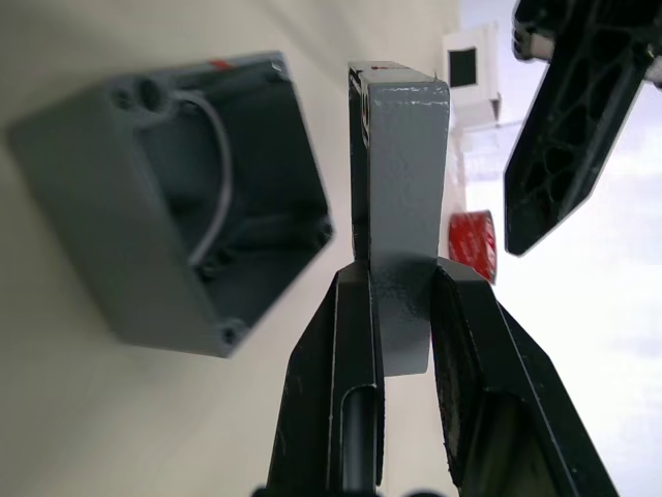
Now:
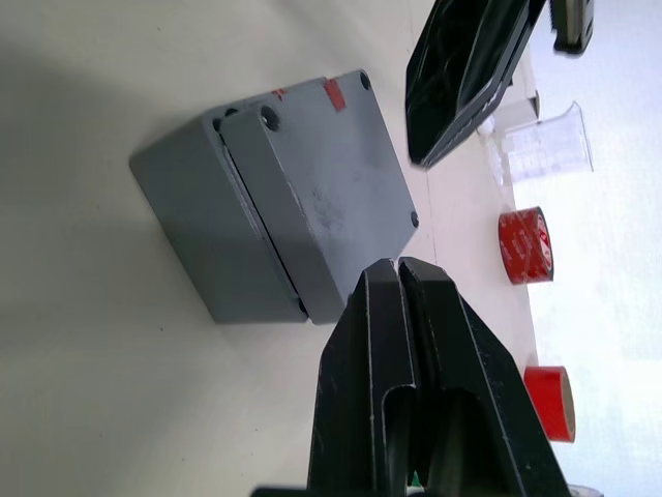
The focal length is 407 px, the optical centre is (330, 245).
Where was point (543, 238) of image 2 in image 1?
[490, 242]
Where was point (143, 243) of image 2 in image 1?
[16, 235]
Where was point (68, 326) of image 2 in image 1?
out of view
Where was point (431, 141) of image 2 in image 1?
moved
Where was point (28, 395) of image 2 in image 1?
out of view
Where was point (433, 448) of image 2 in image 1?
on the gripper
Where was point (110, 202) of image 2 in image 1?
out of view
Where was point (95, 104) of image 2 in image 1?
out of view
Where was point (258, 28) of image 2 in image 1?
out of view
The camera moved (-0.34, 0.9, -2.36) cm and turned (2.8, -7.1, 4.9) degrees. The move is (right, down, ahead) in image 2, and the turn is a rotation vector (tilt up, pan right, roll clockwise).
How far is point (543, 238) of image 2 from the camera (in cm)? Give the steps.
Match in image 1: (490, 242)
Lens distortion: small
With the camera's turn undone = (490, 242) rotated by (-2.8, 7.1, -4.9) degrees = (551, 246)
Parallax in x = 551 − 543 = 8 px, too small to triangulate
Depth by eye ≈ 54.7 cm
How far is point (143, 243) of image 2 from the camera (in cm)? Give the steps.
Match in image 1: (16, 235)
Lens distortion: small
With the camera's turn undone = (16, 235) rotated by (-2.8, 7.1, -4.9) degrees = (90, 278)
Parallax in x = 90 − 143 = -53 px
Pixels from centre = 90 − 330 = -240 px
Depth = (focal length × move right − pixels from centre × move ahead) / parallax = (407 × (-0.34) − (-240) × (-2.36)) / (-53) = (-138.38 − 566.4) / (-53) = -704.78 / (-53) = 13.3 cm
